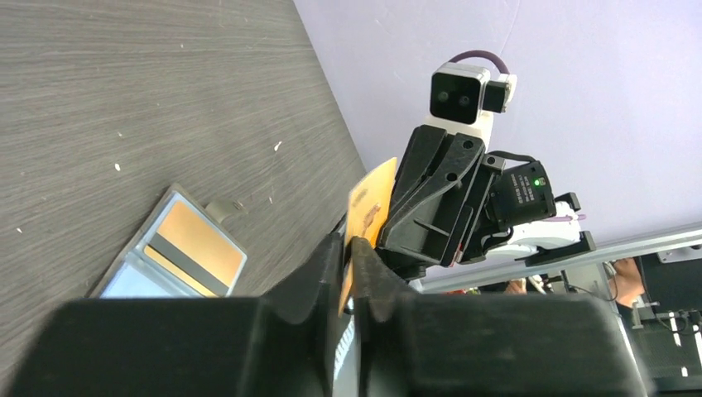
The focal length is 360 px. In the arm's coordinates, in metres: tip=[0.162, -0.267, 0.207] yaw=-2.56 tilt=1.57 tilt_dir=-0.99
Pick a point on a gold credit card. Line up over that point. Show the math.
Gold credit card: pixel (369, 198)
Spot straight below the gripper: (80, 329)
Offset right in the image ≈ 0.007 m
Offset up in the image ≈ 0.025 m
Image right, in the arm's axes = (cos(yaw), sin(yaw)) = (cos(-2.56), sin(-2.56)) = (-0.836, -0.549)
Image up, in the arm's axes = (-sin(yaw), cos(yaw)) = (0.549, -0.836)
Move = offset right × image right + offset up × image up = 0.007 × (-0.836, -0.549) + 0.025 × (0.549, -0.836) = (0.008, -0.025) m
Goal = tip + move = (0.162, -0.267) + (0.008, -0.025) = (0.170, -0.292) m
Distance to move = √(0.008² + (-0.025)²) = 0.026 m
Lined up already (within 0.02 m)? 0.026 ≥ 0.02, so no
